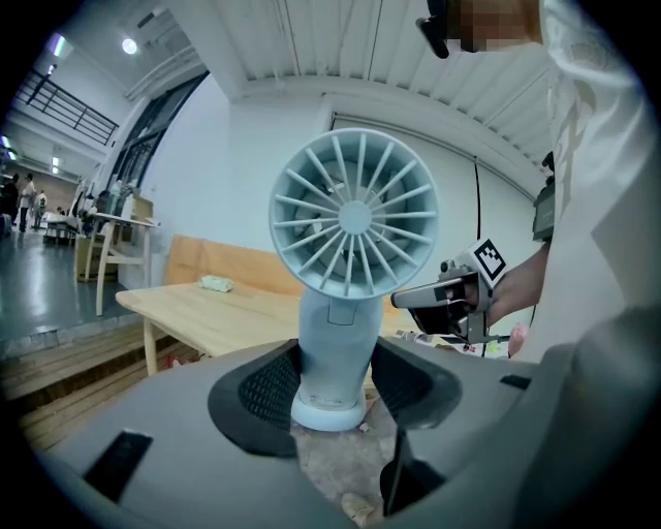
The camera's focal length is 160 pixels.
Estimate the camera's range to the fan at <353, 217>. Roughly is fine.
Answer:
8 centimetres.
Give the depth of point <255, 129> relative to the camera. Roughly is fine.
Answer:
114 centimetres.
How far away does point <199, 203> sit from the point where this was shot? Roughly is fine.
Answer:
114 centimetres.
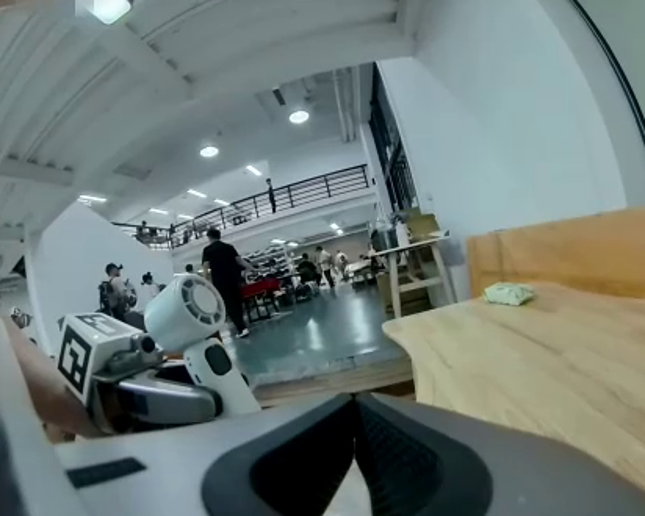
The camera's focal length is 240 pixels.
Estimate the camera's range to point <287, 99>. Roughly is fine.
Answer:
478 centimetres.
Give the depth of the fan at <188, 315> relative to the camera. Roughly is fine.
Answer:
18 centimetres.
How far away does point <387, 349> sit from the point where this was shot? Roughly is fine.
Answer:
180 centimetres.
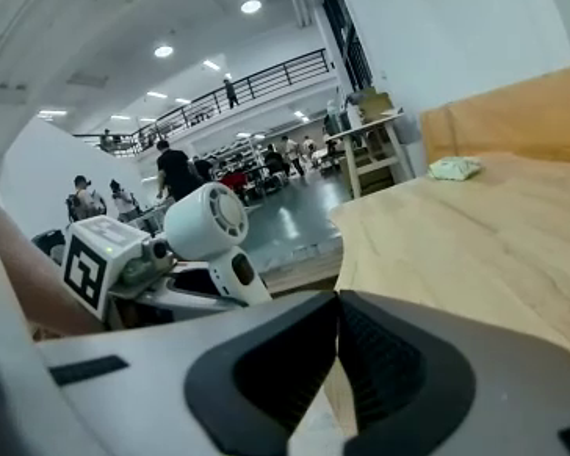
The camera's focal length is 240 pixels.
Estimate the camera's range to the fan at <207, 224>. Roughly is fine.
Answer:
19 centimetres.
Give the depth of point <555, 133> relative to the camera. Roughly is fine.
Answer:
38 centimetres.
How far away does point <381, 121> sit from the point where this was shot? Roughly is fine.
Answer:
146 centimetres.
